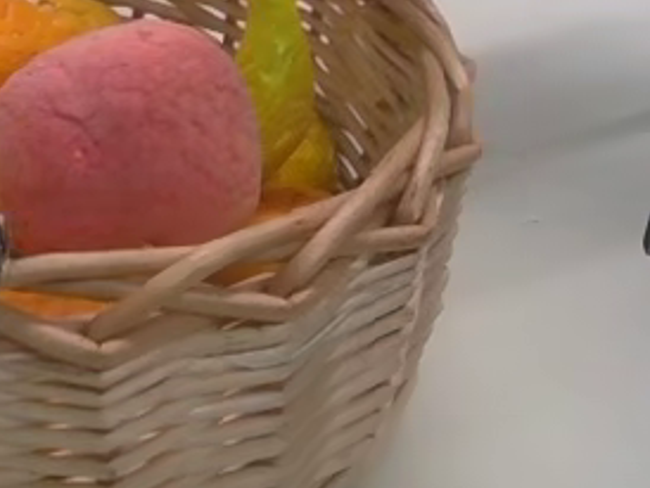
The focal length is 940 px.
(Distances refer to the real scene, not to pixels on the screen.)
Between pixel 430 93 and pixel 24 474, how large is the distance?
0.398 ft

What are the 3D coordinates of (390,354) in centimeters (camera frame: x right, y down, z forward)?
(1.4, 2.4, 21.0)

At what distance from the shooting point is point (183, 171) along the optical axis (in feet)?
0.673

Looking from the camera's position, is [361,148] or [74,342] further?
[361,148]

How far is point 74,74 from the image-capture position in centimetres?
20.3

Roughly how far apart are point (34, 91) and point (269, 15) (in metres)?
0.068

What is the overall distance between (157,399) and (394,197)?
0.060 metres

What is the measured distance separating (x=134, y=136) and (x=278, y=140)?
0.057 metres

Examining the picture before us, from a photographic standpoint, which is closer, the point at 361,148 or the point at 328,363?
the point at 328,363

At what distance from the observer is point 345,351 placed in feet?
0.621

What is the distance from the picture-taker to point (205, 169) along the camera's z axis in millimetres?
208

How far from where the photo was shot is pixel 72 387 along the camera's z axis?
15.5 centimetres

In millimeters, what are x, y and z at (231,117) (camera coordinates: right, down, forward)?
(-22, -29, 214)

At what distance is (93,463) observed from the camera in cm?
16.8

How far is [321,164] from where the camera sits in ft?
0.863

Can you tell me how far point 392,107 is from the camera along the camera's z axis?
0.816ft

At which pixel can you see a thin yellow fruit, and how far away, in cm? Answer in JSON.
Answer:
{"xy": [271, 43], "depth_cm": 24.4}
